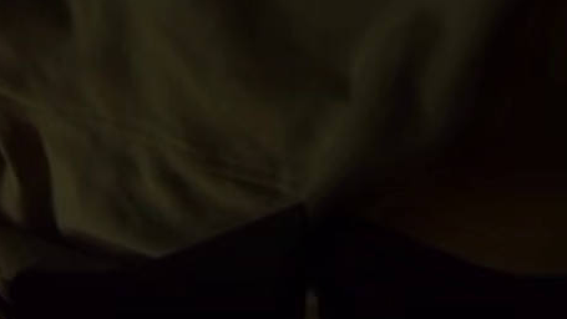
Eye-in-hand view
Are the camera and the surface at x=178, y=77 separated by more than 0.073 meters? (Y/N)

Y

Depth to the surface at x=3, y=44, please. I need it in m. Round it. Answer in a sentence.

The surface at x=3, y=44 sits about 0.12 meters away.

Work out which of the surface at x=52, y=238 and the surface at x=191, y=47 is closer to the camera. Tell me briefly.

Closer: the surface at x=191, y=47

Out of the surface at x=187, y=137 and the surface at x=481, y=42, which one is the farther away? Tell me briefly.

Looks like the surface at x=187, y=137.

How far is the surface at x=206, y=170 from me, looking through this camera (m)? Round it. Tell me briefly.

Somewhere near 0.12 meters.

Estimate the true distance between the surface at x=3, y=44 and the surface at x=52, y=238. I need it in m. Round it. Tell me briefly.

Roughly 0.08 meters.

